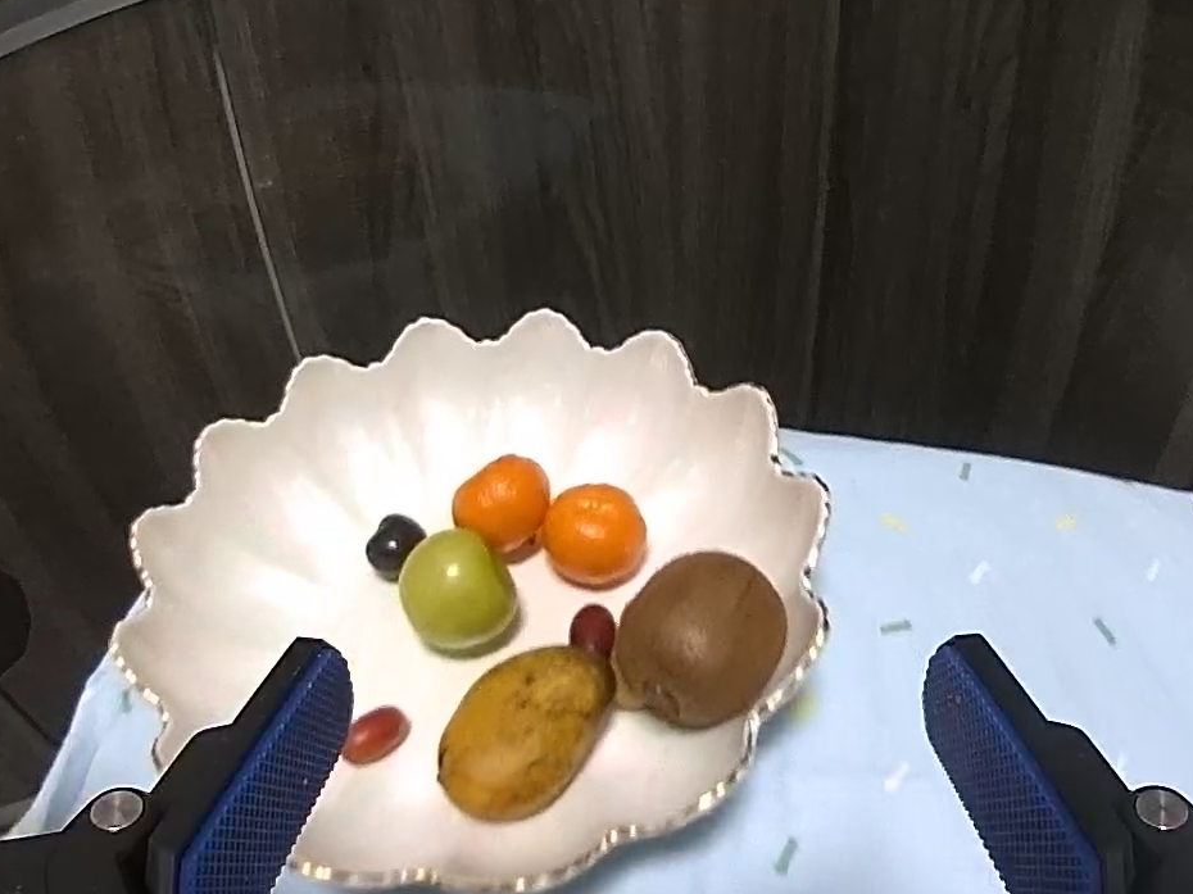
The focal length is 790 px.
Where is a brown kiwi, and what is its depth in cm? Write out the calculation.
Position in the image: (706, 625)
Opposite edges: (672, 722), (728, 554)
Size in pixels = sqrt((728 - 672)^2 + (722 - 554)^2) = 177 px
Physical size ≈ 6.1 cm
Distance = focal length * physical size / size in pixels = 790 * 6.1 / 177 = 27.2 cm
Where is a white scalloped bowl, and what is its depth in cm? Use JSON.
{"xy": [257, 561], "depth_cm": 33.2}
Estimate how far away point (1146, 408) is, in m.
0.41
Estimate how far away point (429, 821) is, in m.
0.25
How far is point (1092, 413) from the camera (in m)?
0.45
